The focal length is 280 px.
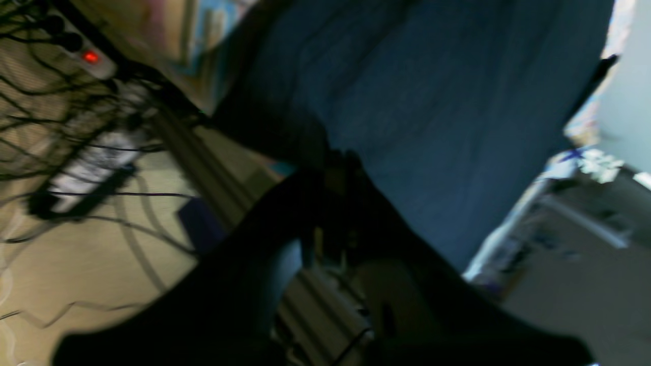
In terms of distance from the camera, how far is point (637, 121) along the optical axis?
734mm

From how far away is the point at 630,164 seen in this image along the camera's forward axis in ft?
2.826
